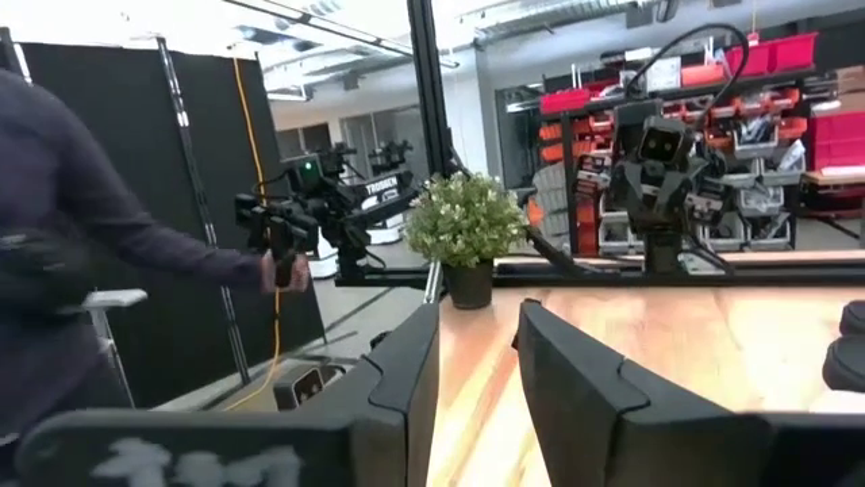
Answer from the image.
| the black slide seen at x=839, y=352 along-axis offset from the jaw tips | 0.167 m. |
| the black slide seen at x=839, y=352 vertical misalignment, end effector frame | 0.124 m down. |
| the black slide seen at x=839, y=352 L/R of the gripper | Right. |
